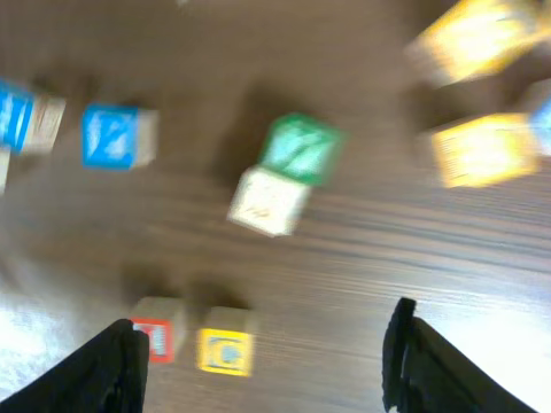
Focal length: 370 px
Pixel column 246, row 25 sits 21.5 centimeters from the camera.
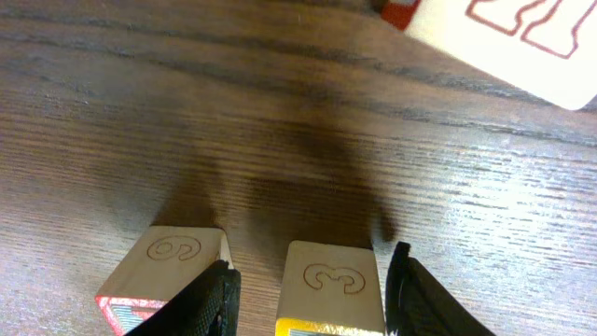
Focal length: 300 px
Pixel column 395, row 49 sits 7.3 centimeters from the camera.
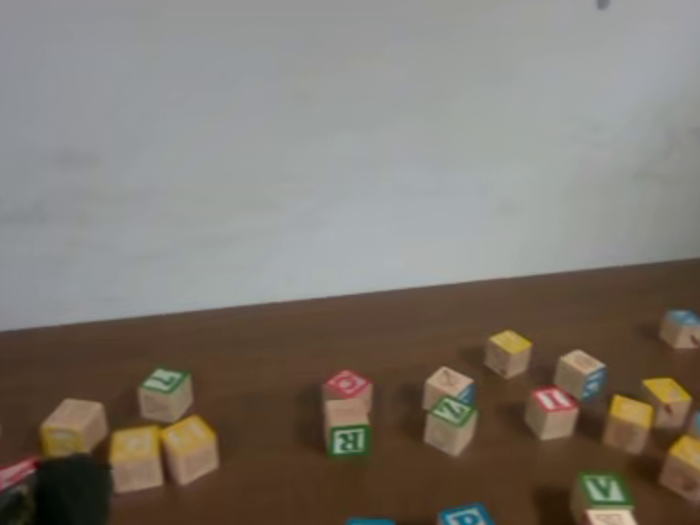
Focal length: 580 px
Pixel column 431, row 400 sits 49.7 centimeters from the camera.
